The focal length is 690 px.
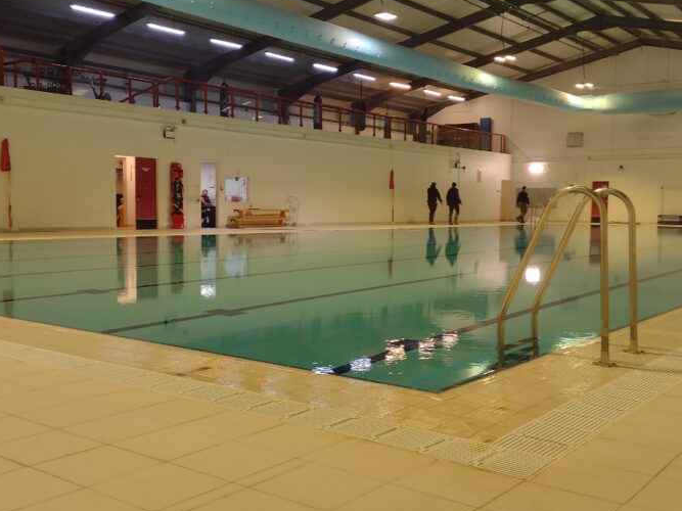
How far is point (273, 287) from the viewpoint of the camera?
27.5ft

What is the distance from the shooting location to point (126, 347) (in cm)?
486

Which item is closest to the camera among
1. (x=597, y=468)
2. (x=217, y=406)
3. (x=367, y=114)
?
(x=597, y=468)

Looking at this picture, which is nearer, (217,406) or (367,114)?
(217,406)

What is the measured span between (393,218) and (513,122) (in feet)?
34.0

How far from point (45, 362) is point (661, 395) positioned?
3.62 meters

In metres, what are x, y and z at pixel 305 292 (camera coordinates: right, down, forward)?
(-0.41, 0.43, 8.02)

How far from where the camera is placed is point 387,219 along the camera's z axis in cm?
2774

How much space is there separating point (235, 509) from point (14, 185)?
16750 mm

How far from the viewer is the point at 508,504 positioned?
2339 mm

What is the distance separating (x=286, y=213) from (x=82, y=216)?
23.7ft

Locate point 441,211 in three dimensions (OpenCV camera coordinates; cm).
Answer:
(442, -196, 3062)

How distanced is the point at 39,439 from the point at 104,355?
5.62 ft

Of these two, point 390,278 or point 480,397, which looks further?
point 390,278

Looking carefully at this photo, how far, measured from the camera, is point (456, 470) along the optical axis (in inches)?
104

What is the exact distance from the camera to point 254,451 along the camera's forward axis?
282 cm

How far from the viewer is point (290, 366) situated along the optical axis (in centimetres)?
447

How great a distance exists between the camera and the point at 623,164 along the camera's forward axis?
31.4m

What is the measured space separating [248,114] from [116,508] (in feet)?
97.9

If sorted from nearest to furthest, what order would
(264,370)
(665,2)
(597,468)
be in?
(597,468) → (264,370) → (665,2)

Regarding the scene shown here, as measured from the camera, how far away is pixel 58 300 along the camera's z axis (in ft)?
23.2

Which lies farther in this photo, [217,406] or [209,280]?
[209,280]

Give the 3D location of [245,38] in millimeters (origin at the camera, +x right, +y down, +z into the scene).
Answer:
(-3258, -7436, 23801)
